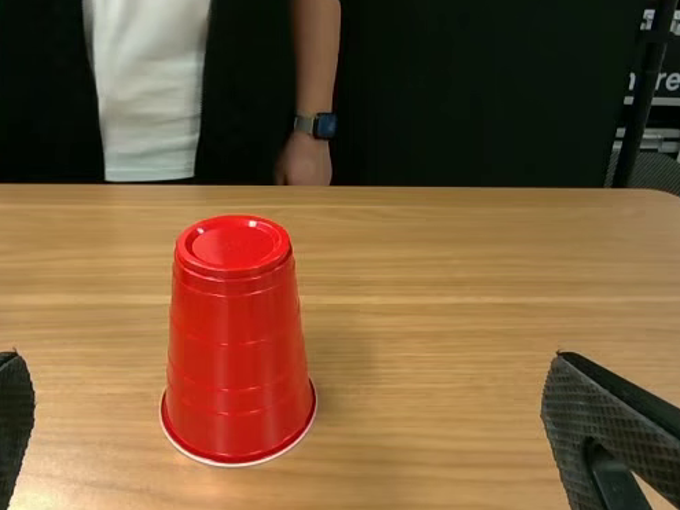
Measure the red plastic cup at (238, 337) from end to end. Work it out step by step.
True size ≈ 13.4 cm
Opposite edges: (238, 216), (238, 465)
Size in the image = 465 − 216 = 249 px
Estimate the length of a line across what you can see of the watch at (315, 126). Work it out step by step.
True size ≈ 5.7 cm
Opposite edges: (294, 126), (337, 126)
Size in the image = 337 − 294 = 43 px
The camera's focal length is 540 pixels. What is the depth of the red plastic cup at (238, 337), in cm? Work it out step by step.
Depth = focal length × true size / size in the image = 540 × 13.4 / 249 = 29.1 cm
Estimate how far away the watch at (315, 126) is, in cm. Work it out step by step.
Depth = focal length × true size / size in the image = 540 × 5.7 / 43 = 71.6 cm
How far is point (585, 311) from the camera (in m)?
0.413
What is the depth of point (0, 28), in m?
0.646
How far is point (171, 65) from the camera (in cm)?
66.5
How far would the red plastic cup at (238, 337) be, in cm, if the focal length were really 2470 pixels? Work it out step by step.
Depth = focal length × true size / size in the image = 2470 × 13.4 / 249 = 132.9 cm
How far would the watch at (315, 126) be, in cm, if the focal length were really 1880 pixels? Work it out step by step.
Depth = focal length × true size / size in the image = 1880 × 5.7 / 43 = 249.2 cm
